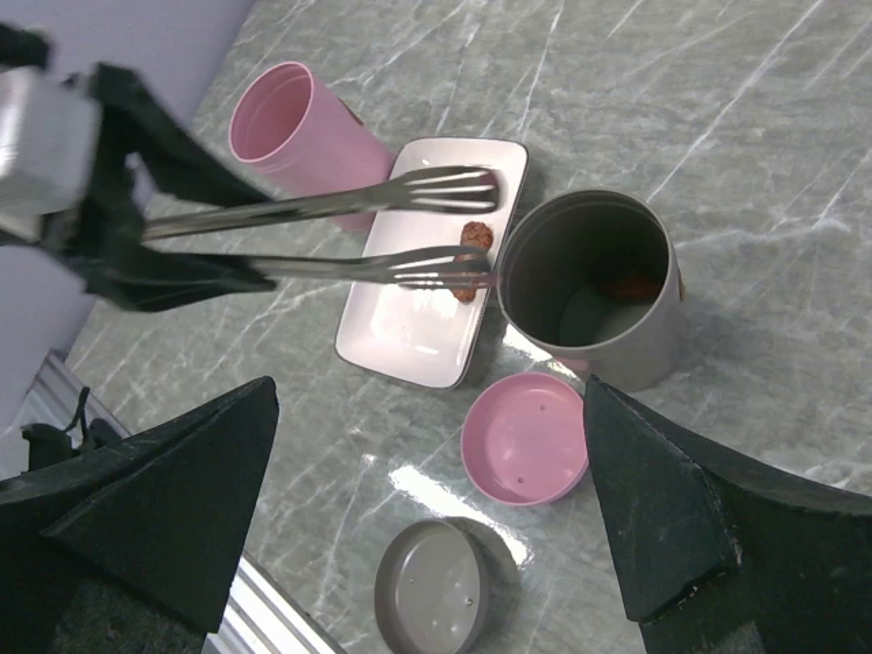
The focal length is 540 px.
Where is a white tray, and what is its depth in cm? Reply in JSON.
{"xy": [406, 334], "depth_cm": 53.2}
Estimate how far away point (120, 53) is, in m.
0.763
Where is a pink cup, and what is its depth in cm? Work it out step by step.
Pixel: (319, 135)
Opposite edges: (272, 180), (344, 105)
Size in the image = sqrt((344 - 272)^2 + (180 - 105)^2) = 104 px
True size ≈ 9.9 cm
Distance from the camera = focal length * true size / size in the image = 540 * 9.9 / 104 = 51.4 cm
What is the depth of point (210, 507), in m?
0.108
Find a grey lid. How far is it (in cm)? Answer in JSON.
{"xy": [431, 578], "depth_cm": 46.5}
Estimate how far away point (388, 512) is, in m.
0.506
